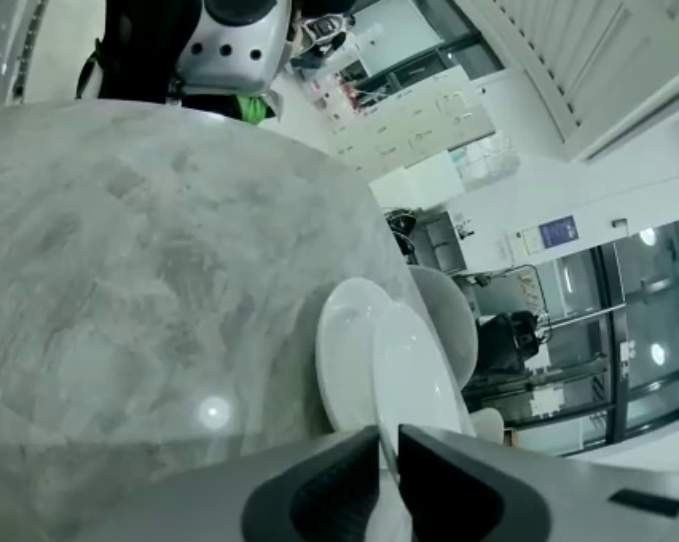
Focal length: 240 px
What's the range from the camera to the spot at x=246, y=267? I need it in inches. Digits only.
5.2

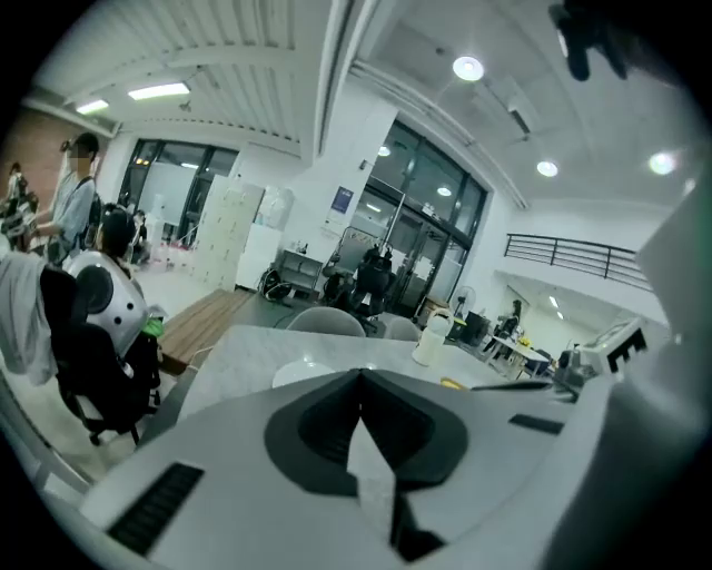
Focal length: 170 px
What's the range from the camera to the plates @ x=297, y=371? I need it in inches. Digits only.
12.9

